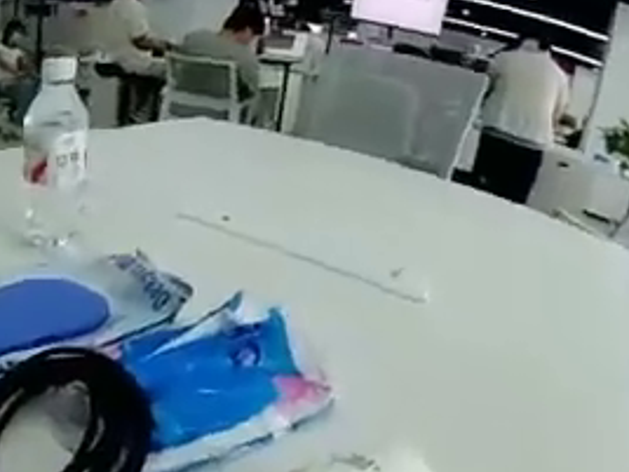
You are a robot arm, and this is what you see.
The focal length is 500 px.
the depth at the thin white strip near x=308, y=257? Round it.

The thin white strip near x=308, y=257 has a depth from the camera of 51 centimetres.

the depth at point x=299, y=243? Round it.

Point x=299, y=243 has a depth from the camera of 54 centimetres.

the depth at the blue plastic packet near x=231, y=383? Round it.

The blue plastic packet near x=231, y=383 has a depth from the camera of 27 centimetres.

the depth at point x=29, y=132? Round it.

Point x=29, y=132 has a depth from the camera of 39 centimetres.

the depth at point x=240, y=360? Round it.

Point x=240, y=360 has a depth from the camera of 29 centimetres.

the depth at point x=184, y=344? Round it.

Point x=184, y=344 has a depth from the camera of 28 centimetres.

